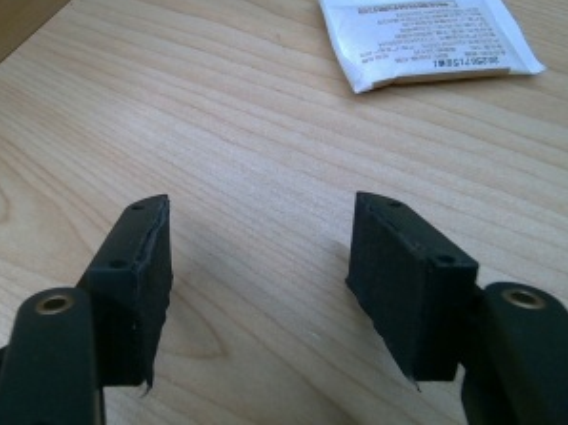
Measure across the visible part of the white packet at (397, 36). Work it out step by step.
Real size: about 6.3 cm
Edges: (333, 44), (515, 24)
Size in the image = sqrt((515 - 333)^2 + (44 - 24)^2) = 183 px
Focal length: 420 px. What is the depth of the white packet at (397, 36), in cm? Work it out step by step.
Depth = focal length * real size / size in the image = 420 * 6.3 / 183 = 14.5 cm
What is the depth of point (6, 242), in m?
0.12
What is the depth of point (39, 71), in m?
0.15
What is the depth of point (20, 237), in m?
0.12
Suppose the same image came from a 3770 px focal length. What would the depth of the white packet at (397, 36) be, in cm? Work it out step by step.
Depth = focal length * real size / size in the image = 3770 * 6.3 / 183 = 129.8 cm
